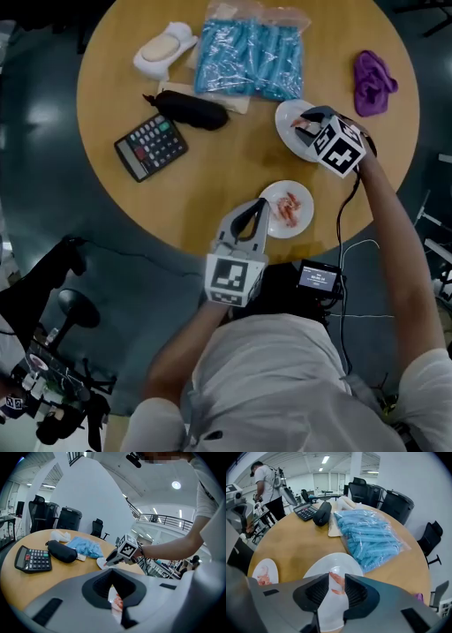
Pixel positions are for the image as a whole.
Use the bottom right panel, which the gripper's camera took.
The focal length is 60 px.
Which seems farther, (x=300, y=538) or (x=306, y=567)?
(x=300, y=538)

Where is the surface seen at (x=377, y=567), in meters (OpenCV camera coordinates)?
(0.108, 0.067, 0.141)

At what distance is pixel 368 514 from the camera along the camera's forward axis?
0.715 ft

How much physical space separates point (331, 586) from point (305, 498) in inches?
106.13

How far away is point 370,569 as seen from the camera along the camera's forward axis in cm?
12.7

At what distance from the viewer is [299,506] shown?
285 mm

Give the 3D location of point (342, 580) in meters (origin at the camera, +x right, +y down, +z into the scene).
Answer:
(0.007, 0.080, 0.112)

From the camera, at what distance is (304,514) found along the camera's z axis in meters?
0.262

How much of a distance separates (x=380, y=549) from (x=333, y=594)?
0.153 meters

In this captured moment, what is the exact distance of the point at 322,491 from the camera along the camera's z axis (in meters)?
3.167

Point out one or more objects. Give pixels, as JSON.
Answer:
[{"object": "person", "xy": [268, 482]}]

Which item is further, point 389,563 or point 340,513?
point 340,513

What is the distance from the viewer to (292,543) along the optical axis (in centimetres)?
17.4

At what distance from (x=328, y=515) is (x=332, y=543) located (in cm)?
9.7

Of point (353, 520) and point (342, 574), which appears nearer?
point (342, 574)

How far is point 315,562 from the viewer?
0.143 metres

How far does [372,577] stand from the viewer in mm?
124

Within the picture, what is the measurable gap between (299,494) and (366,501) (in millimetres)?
3542
